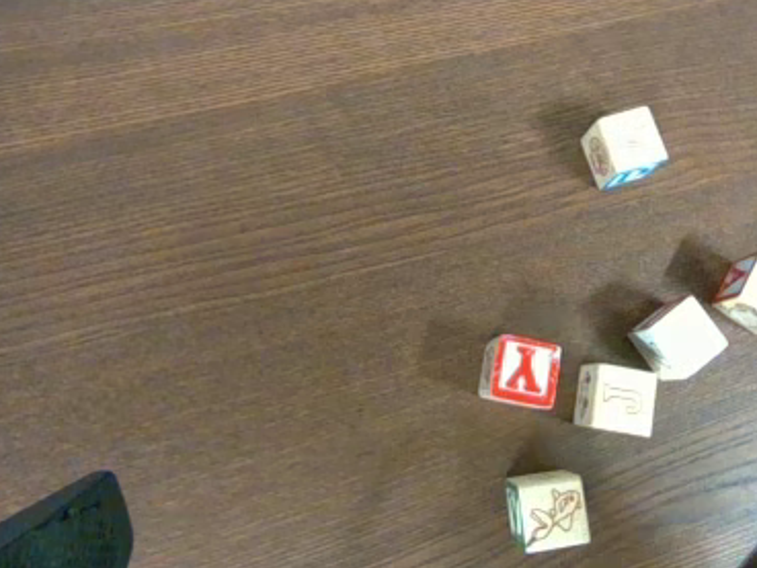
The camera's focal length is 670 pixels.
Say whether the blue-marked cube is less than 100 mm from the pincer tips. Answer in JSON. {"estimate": false}
